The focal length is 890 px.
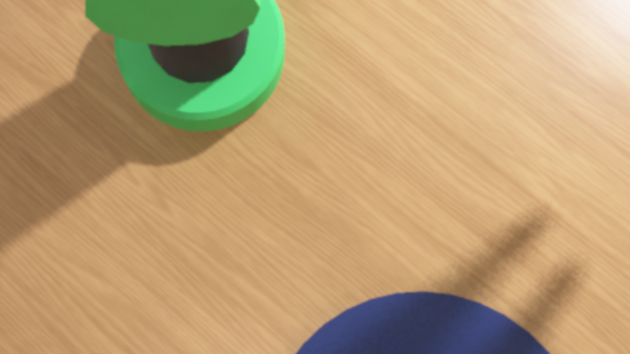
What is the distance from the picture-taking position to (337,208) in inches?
24.70

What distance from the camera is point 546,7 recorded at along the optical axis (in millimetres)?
668

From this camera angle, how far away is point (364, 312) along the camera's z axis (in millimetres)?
597

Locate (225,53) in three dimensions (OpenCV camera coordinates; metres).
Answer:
(-0.058, -0.080, 0.577)

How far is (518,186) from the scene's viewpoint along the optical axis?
635 mm

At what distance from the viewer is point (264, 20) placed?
2.041ft

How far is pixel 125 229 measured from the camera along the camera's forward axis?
0.62 meters

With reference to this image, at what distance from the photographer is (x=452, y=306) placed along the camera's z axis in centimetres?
60.0

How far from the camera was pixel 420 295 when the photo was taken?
23.63 inches

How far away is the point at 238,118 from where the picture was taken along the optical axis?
627mm
